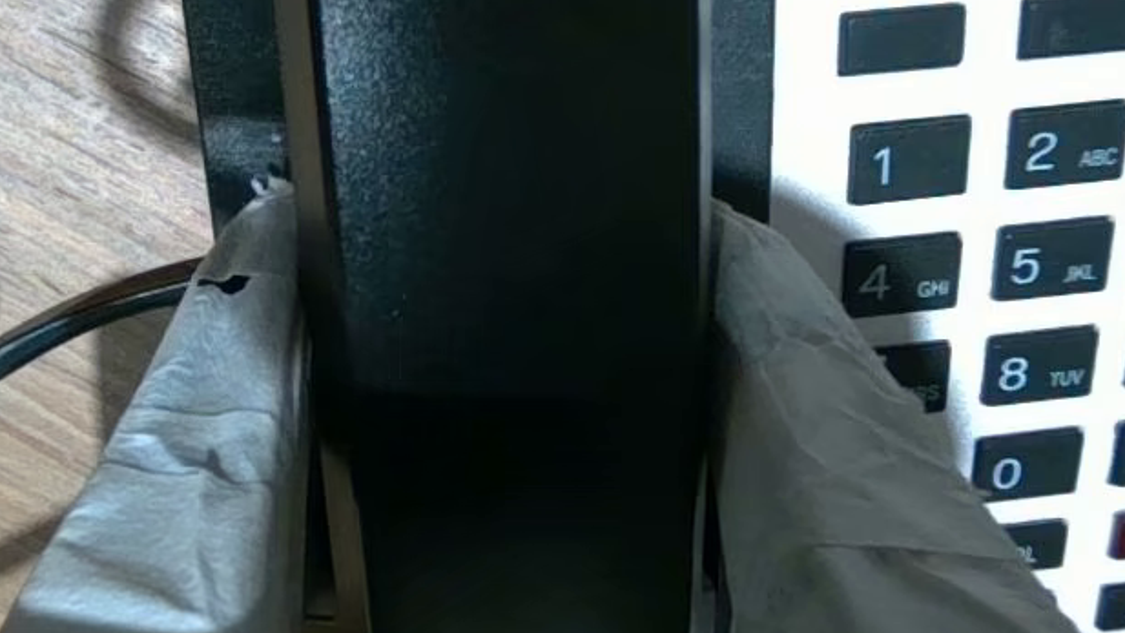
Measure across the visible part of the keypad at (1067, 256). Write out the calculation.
Real span: about 1.5 cm
Opposite edges: (994, 264), (1109, 252)
Span in the image = sqrt((1109 - 994)^2 + (264 - 252)^2) = 116 px
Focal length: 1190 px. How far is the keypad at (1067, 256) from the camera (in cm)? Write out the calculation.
Depth = focal length * real span / span in the image = 1190 * 1.5 / 116 = 15.4 cm
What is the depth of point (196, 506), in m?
0.10
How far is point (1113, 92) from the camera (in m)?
0.15
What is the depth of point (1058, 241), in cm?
15.3
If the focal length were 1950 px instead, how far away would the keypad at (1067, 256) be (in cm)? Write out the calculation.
Depth = focal length * real span / span in the image = 1950 * 1.5 / 116 = 25.2 cm
